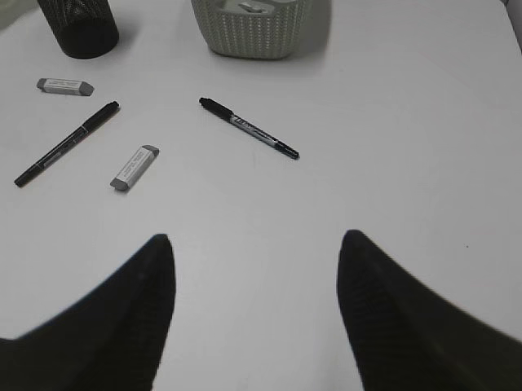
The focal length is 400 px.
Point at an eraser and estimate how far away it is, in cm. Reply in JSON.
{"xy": [145, 155], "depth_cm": 42.2}
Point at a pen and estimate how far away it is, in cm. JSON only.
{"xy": [213, 106], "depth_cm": 46.4}
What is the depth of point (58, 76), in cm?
50.4
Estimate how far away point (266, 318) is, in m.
0.338
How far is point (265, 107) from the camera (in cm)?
47.2
